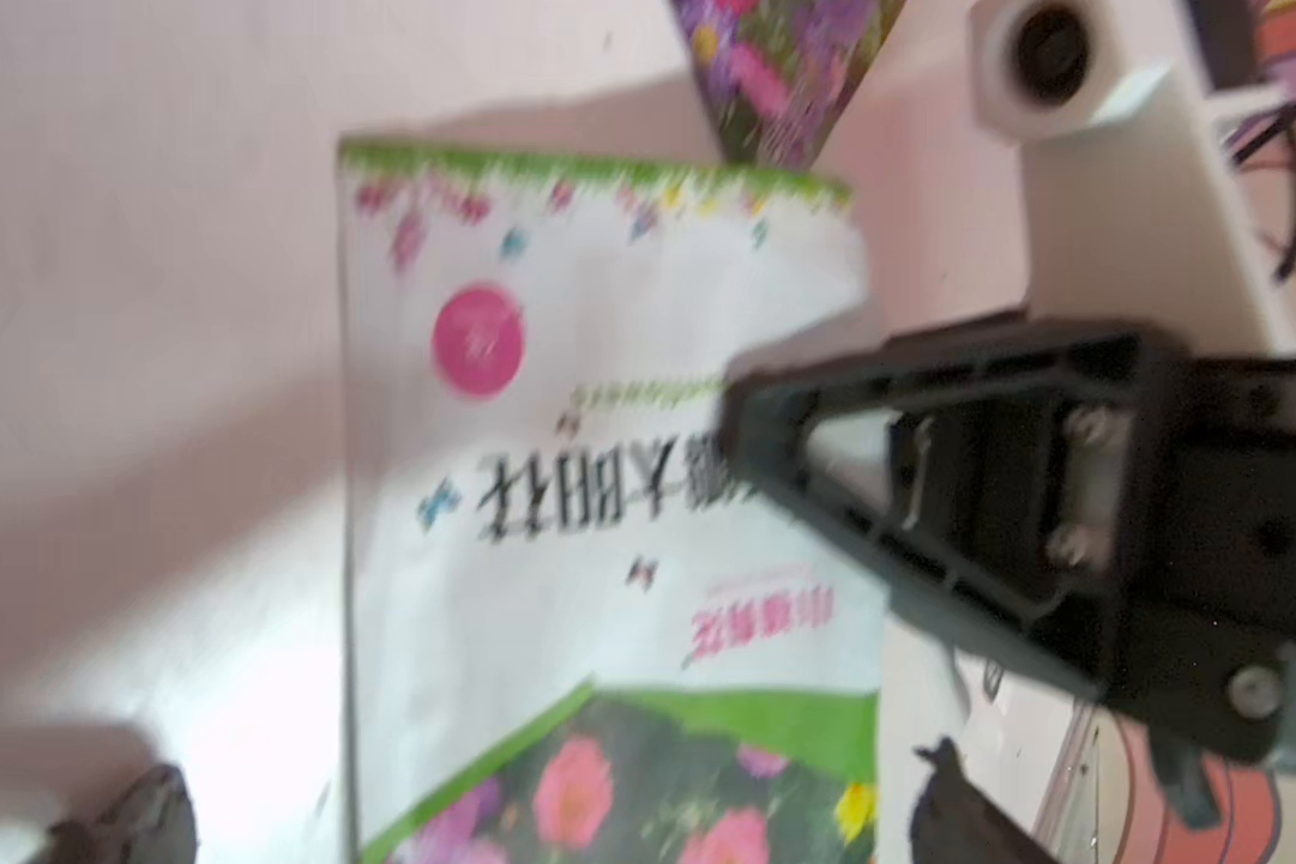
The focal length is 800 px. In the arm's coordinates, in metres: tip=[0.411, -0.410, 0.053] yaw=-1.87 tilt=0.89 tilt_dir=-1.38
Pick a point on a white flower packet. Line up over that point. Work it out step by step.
White flower packet: at (544, 598)
Spot straight below the gripper: (382, 717)
Offset right in the image ≈ 0.027 m
Offset up in the image ≈ 0.010 m
Image right, in the arm's axes = (cos(yaw), sin(yaw)) = (cos(-1.87), sin(-1.87)) = (-0.295, -0.956)
Image up, in the arm's axes = (-sin(yaw), cos(yaw)) = (0.956, -0.295)
Move = offset right × image right + offset up × image up = 0.027 × (-0.295, -0.956) + 0.010 × (0.956, -0.295) = (0.002, -0.029) m
Goal = tip + move = (0.411, -0.410) + (0.002, -0.029) = (0.413, -0.439) m
Distance to move = √(0.002² + (-0.029)²) = 0.029 m
Lined up before moving (within 0.02 m)? 0.029 ≥ 0.02, so no
